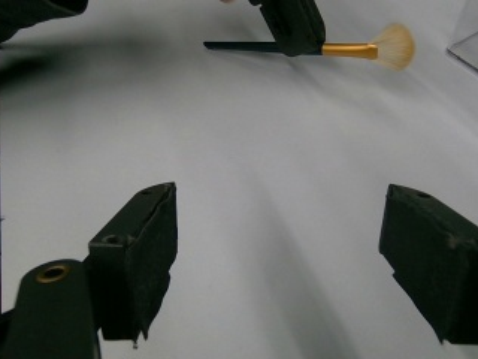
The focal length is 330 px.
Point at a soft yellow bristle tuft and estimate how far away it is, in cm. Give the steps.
Position in the image: (393, 41)
Edge pixels: (380, 35), (408, 62)
Apparent size = √((408 - 380)² + (62 - 35)²) = 39 px
Real size ≈ 2.4 cm
Depth = focal length · real size / apparent size = 330 · 2.4 / 39 = 20.3 cm
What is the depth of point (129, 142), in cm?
23.2
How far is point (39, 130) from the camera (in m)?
0.256
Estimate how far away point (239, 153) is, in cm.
20.9
